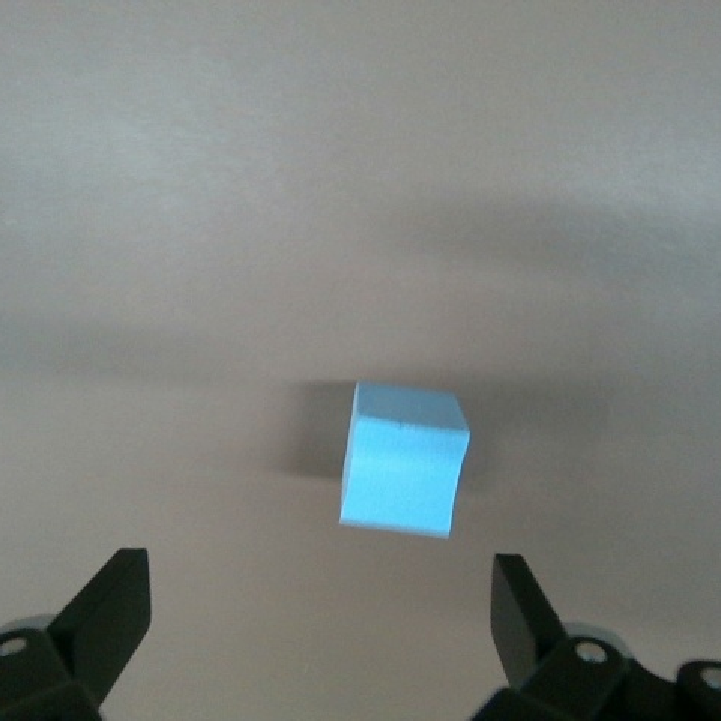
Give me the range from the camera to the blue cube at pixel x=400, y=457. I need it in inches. 11.7 in.
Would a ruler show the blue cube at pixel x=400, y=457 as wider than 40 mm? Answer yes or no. Yes.
